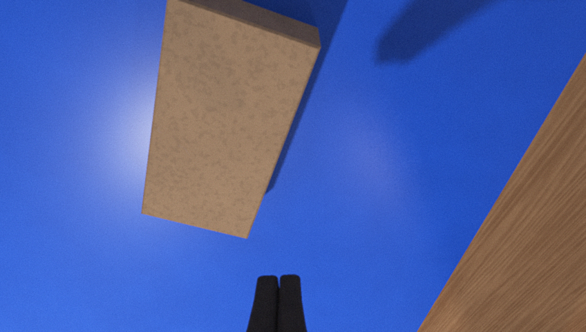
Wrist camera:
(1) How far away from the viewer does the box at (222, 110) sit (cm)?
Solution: 13.3
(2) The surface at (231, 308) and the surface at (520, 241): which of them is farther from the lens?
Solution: surface at (231, 308)
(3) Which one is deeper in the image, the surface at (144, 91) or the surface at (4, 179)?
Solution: surface at (4, 179)
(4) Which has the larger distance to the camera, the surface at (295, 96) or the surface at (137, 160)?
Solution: surface at (137, 160)
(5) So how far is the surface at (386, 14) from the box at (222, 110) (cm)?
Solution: 7.2
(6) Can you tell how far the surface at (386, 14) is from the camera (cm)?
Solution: 13.6
